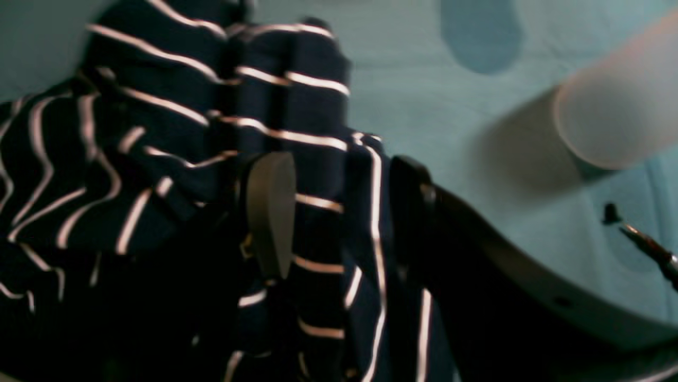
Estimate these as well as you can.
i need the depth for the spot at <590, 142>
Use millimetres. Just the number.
213
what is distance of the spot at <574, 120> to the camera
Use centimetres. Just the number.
21.4
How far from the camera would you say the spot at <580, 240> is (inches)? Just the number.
8.3
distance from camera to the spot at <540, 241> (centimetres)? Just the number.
21.0
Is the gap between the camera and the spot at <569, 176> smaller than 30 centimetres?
yes
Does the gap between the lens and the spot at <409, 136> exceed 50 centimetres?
no
